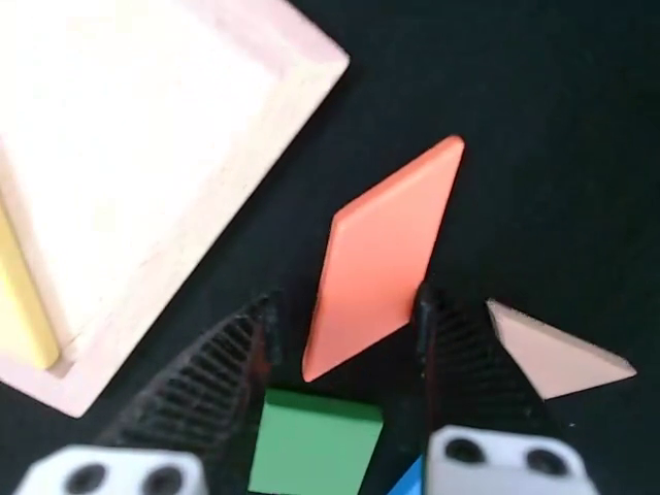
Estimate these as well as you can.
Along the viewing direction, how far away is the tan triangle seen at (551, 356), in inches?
5.3

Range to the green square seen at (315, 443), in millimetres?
141

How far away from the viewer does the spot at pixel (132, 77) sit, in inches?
4.2

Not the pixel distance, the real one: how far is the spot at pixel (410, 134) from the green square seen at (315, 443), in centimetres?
9.5

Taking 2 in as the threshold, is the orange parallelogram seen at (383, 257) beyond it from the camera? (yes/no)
Yes.

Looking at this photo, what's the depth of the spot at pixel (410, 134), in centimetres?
11.5

